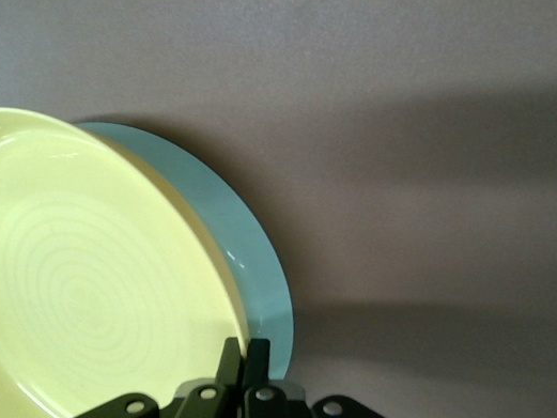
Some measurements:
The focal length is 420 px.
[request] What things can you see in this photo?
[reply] A pale yellow-green plate, a light blue round dish behind it, a plain greyish surface and the black gripper.
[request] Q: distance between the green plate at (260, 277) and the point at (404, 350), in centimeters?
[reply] 6.8
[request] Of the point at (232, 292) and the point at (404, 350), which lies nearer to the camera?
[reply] point at (232, 292)
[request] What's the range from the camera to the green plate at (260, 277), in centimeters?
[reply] 17.5
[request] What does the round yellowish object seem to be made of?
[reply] It looks like glossy plastic or glazed ceramic.
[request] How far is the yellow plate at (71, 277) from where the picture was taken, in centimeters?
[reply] 19.2
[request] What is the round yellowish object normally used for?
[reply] Serving or eating food
